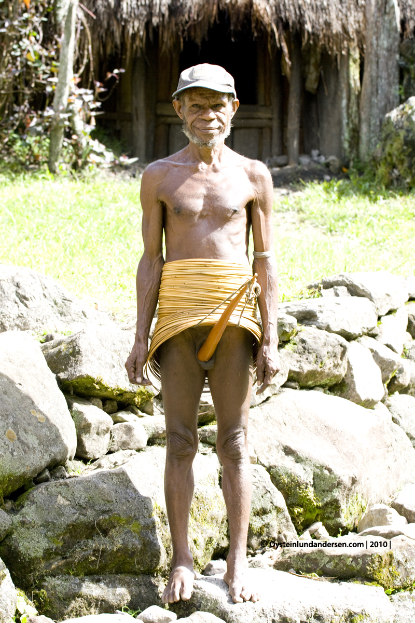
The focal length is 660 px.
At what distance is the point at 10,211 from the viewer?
20.9 ft

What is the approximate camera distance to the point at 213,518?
3.28 m

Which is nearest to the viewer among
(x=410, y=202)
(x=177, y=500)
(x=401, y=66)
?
(x=177, y=500)

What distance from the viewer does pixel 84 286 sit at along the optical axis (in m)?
4.72

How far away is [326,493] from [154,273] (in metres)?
1.70

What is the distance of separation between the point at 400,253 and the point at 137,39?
4388 mm

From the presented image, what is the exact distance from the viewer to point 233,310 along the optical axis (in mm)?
2820

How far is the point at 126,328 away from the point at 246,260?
5.03 ft

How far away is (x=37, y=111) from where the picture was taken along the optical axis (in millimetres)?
9102

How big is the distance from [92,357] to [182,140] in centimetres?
721

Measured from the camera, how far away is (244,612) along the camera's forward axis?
102 inches

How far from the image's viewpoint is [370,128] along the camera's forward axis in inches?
359

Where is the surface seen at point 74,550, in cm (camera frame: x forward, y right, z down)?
(293, -60, 107)

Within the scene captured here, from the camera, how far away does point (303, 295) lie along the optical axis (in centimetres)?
501

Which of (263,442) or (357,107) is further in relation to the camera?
(357,107)

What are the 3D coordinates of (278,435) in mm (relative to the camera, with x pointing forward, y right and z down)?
(3859, 417, 732)

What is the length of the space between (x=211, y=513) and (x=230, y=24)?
894cm

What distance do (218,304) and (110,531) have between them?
45.4 inches

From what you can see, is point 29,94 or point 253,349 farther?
point 29,94

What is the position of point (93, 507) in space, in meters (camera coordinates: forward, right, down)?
(2.99, -0.52, 0.89)

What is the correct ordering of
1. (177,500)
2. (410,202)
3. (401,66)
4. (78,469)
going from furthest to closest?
1. (401,66)
2. (410,202)
3. (78,469)
4. (177,500)

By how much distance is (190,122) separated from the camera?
2.83m
